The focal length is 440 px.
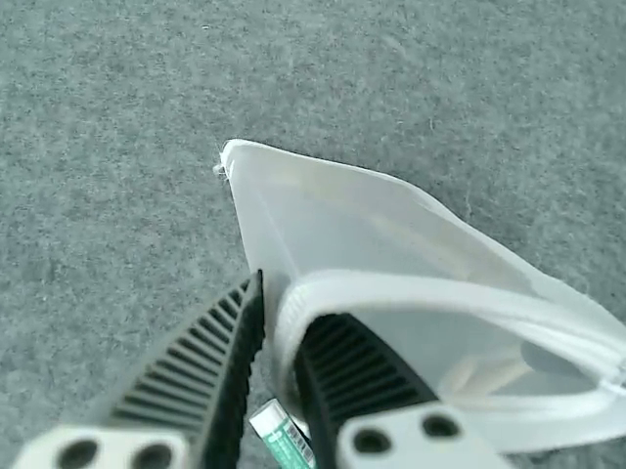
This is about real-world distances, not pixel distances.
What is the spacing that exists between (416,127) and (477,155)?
4.6 cm

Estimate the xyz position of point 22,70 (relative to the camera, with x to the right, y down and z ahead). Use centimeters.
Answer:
(-18.8, -10.8, 28.5)

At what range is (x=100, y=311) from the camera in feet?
0.856

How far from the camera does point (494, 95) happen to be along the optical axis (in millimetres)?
310

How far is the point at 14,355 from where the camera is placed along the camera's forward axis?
0.252m

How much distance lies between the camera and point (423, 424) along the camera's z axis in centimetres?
7.6

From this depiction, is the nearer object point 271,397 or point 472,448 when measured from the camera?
point 472,448

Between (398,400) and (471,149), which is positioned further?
(471,149)

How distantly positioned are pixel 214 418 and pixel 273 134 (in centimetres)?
23.3

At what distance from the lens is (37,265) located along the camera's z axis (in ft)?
0.861

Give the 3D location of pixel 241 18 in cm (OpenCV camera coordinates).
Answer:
(-4.9, -15.2, 30.6)

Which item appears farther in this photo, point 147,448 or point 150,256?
point 150,256

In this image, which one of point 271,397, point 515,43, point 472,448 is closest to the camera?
point 472,448

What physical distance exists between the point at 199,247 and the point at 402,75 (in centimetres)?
18.1

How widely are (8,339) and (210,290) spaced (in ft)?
0.382

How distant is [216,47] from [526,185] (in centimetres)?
22.9

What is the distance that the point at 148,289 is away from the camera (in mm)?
265

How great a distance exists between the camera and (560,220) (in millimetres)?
295

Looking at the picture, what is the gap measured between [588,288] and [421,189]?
12.5cm

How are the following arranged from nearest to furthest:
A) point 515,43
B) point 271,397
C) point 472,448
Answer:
point 472,448 < point 271,397 < point 515,43

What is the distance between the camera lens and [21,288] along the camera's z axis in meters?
0.259

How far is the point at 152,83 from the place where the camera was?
29.0cm

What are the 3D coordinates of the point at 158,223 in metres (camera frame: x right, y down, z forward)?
(-0.095, -0.009, 0.273)
